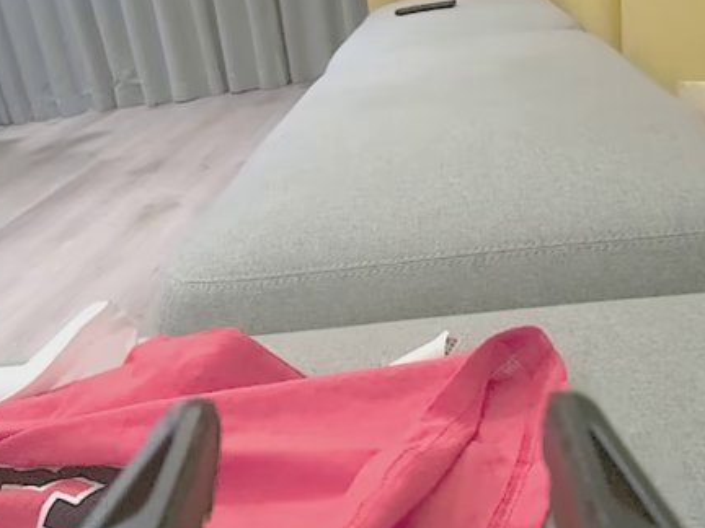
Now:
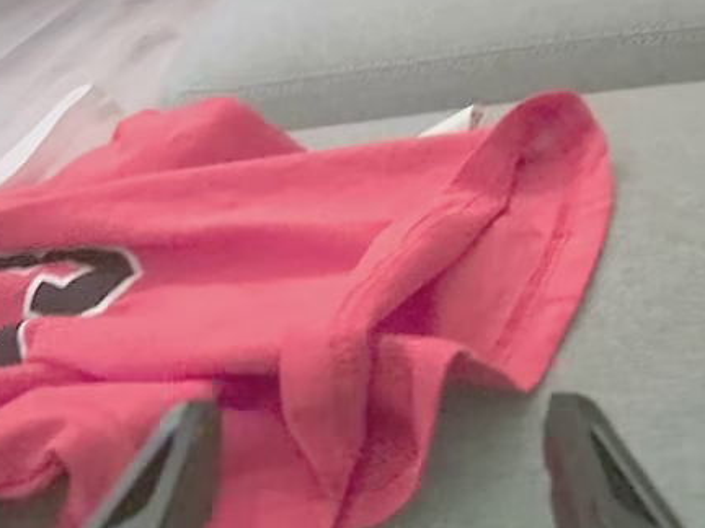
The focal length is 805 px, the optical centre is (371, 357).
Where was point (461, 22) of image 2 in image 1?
[441, 226]
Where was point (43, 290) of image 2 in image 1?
[56, 508]
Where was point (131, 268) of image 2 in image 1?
hidden
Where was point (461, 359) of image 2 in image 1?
out of view
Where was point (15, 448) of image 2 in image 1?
out of view
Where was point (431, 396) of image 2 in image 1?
out of view
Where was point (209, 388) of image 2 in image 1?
out of view
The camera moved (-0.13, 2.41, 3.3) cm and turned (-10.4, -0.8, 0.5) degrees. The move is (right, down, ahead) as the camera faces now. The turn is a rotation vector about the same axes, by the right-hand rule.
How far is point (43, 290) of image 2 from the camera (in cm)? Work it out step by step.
In image 1: (56, 508)
Lens distortion: small
Without the rotation = (56, 508) rotated by (10.4, 0.8, -0.5) degrees = (75, 362)
Parallax in y = 362 - 290 = 72 px
Pixels from centre = 362 - 357 = 5 px
Depth = (focal length * move down - pixels from centre * move ahead) / parallax = (805 * 2.41 - 5 * 3.3) / 72 = (1940.05 - 16.5) / 72 = 1923.55 / 72 = 26.7 cm
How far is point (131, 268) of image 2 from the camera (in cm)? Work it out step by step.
In image 1: hidden, so can't triangulate
Depth by eye: about 26.7 cm
